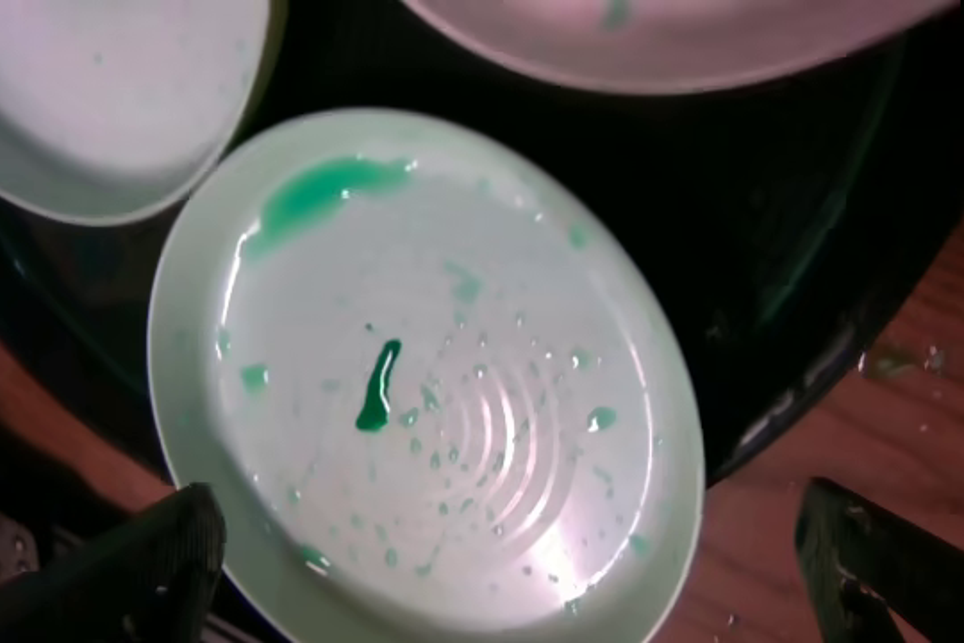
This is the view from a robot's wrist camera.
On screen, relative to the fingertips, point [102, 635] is lower.
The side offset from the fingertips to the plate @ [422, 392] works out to 24 millimeters to the left.
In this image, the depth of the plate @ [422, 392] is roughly 183 millimeters.
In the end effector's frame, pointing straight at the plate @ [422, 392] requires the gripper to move down.
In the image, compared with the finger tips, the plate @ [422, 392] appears higher.
